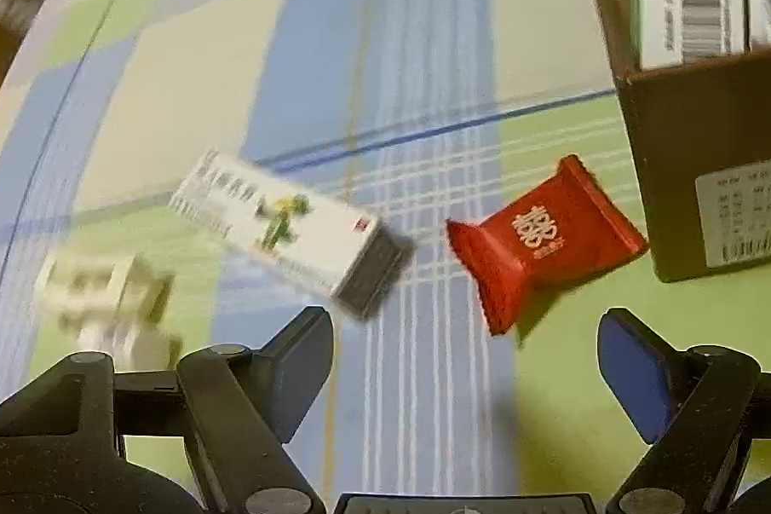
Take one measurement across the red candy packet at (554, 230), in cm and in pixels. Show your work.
Actual size ≈ 6.0 cm
Edge pixels: (475, 278), (608, 199)
Size in pixels = √((608 − 475)² + (278 − 199)²) = 155 px
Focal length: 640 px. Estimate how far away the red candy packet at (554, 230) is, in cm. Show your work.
Depth = focal length × actual size / size in pixels = 640 × 6.0 / 155 = 24.8 cm
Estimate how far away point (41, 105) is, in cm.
46.1
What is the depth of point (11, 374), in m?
0.310
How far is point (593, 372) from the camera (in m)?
0.217
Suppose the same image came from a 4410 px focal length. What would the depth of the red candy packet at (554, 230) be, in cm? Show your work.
Depth = focal length × actual size / size in pixels = 4410 × 6.0 / 155 = 170.7 cm
